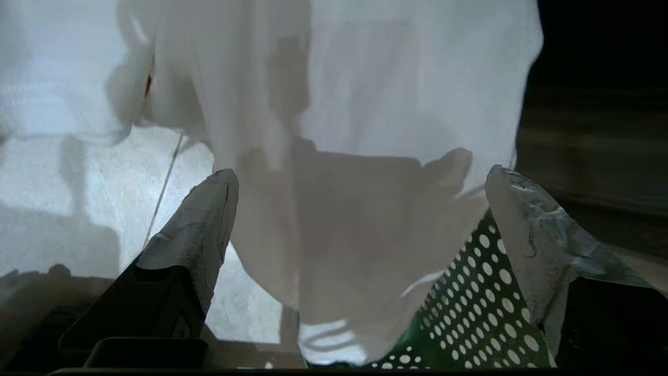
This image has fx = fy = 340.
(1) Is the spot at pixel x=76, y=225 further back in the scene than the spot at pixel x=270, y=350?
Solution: No
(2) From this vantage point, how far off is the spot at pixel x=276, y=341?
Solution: ~59.7cm
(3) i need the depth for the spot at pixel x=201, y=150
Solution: ~52.3cm
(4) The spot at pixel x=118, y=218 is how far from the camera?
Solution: ~49.7cm
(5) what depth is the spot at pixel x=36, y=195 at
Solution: ~46.3cm
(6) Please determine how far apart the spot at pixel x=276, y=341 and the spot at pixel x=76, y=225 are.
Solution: ~36.5cm
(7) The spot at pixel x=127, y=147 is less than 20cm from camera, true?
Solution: No
